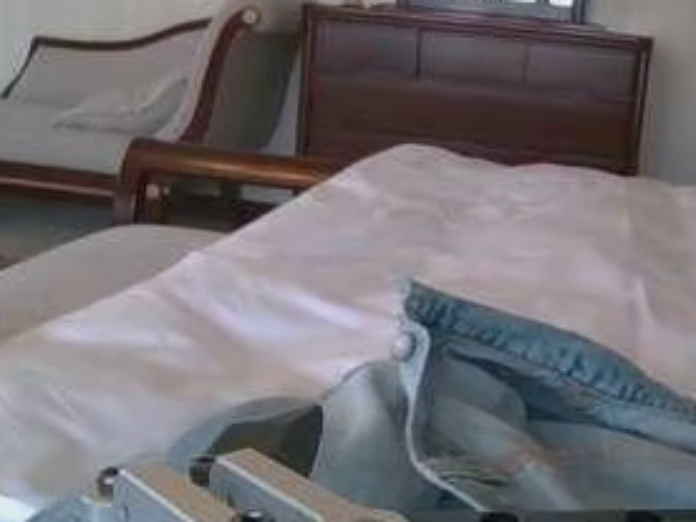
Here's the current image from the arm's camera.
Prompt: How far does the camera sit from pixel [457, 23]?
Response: 3.24 meters.

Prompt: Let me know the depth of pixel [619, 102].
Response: 3.17 meters.

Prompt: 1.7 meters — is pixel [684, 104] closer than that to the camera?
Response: No.

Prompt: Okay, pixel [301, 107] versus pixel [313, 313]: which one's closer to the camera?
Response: Pixel [313, 313].

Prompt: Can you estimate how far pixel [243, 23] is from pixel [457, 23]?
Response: 0.69 meters.

